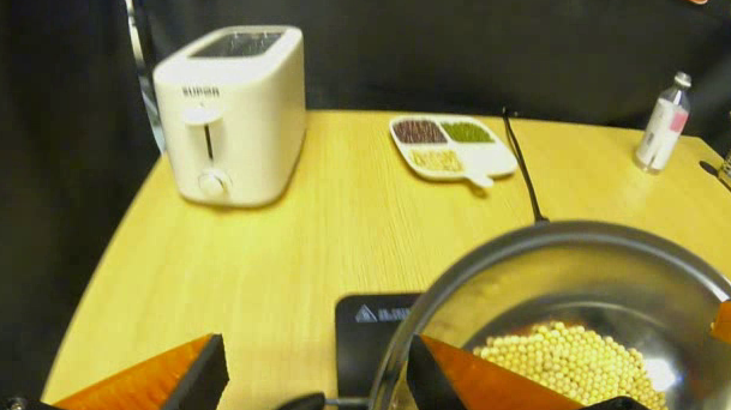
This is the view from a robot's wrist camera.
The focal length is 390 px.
The actual distance between the spot at pixel <126, 224> and the spot at pixel <233, 273> is close to 6 inches.
The spot at pixel <346, 323> appears at a camera distance of 9 inches.
The spot at pixel <126, 224> appears at a camera distance of 14 inches.
In terms of distance to the camera, between the spot at pixel <489, 172> and the spot at pixel <233, 273> the larger belongs to the spot at pixel <489, 172>.
